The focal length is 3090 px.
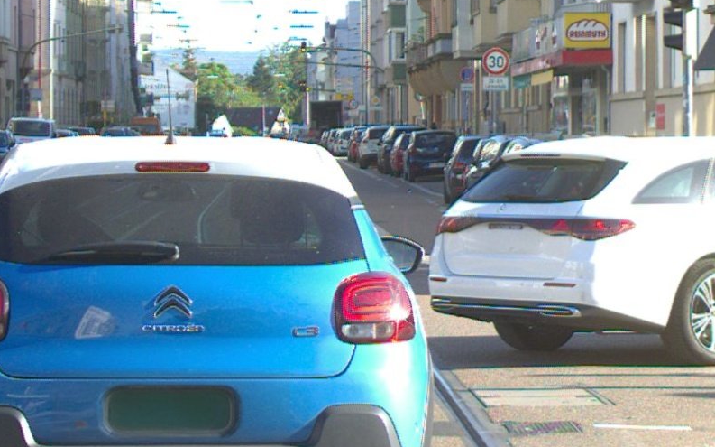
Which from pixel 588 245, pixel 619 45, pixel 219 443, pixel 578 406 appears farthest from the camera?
pixel 619 45

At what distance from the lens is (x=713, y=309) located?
19.7 m

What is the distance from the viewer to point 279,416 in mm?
9221

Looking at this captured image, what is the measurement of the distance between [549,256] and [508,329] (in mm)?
1436

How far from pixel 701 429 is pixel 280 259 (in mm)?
6776

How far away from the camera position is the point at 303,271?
9.60 m

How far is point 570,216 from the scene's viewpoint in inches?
771

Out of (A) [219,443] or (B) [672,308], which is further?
(B) [672,308]

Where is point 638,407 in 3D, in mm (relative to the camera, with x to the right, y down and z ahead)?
(1541, 1000, 16944)

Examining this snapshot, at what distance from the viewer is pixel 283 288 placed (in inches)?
374

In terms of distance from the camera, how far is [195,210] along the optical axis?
9.60m

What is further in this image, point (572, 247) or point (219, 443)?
point (572, 247)

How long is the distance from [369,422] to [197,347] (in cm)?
58

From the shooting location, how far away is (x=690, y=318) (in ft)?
64.7

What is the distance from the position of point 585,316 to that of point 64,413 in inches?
401

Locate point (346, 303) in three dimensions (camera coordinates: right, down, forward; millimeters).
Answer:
(-34, 244, 9498)

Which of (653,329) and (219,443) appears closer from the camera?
(219,443)

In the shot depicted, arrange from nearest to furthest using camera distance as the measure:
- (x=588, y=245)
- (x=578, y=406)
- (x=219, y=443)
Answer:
(x=219, y=443) → (x=578, y=406) → (x=588, y=245)

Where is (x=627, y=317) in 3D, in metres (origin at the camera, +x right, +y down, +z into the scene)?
(1.70, 0.58, 19.47)

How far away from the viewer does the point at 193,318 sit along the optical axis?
30.7 feet

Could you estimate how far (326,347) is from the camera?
372 inches

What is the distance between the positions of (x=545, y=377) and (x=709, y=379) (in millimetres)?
1004

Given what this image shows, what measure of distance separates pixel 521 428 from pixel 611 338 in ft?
14.2
